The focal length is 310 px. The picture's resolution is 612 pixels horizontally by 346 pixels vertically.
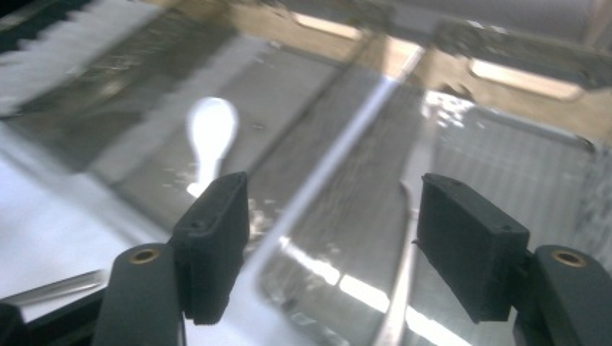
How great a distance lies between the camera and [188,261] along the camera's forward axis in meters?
0.066

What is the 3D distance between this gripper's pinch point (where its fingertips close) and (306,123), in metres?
0.120

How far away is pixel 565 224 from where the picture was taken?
0.750 ft

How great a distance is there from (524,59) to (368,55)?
0.123m

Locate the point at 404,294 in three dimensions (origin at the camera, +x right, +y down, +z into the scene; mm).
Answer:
(67, 82, 211)

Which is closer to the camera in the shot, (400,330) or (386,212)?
(400,330)

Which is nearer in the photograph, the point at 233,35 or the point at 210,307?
the point at 210,307

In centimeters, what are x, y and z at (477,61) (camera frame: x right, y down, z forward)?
(14.9, -9.7, 27.0)

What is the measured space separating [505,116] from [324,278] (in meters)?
0.225

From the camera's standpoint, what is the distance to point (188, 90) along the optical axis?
34.1cm

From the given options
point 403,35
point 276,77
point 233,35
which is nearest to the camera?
point 403,35

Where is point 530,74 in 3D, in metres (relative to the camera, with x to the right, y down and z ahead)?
(0.184, -0.081, 0.255)

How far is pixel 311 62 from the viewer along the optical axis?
35.9 cm

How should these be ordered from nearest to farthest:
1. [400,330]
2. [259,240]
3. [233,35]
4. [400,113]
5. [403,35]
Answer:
[400,330], [259,240], [400,113], [403,35], [233,35]

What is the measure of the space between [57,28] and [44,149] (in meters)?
0.190

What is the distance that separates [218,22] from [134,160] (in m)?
0.192

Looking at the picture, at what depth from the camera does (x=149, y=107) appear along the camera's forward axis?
330 millimetres

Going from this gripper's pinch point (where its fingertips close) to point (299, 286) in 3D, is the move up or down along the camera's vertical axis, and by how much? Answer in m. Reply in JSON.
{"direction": "down", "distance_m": 0.070}

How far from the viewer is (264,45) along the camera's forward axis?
380 millimetres

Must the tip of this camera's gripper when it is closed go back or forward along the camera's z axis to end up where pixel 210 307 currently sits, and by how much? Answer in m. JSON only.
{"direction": "back", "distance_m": 0.043}

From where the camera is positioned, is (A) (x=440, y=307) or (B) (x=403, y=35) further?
(B) (x=403, y=35)

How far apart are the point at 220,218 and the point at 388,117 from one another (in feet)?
0.629

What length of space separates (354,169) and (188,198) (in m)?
0.148

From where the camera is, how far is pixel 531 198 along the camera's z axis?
0.796ft

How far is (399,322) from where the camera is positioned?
0.202 metres

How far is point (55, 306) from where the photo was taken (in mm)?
227

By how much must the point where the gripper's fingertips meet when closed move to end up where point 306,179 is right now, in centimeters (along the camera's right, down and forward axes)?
(-0.8, -0.1, 15.6)
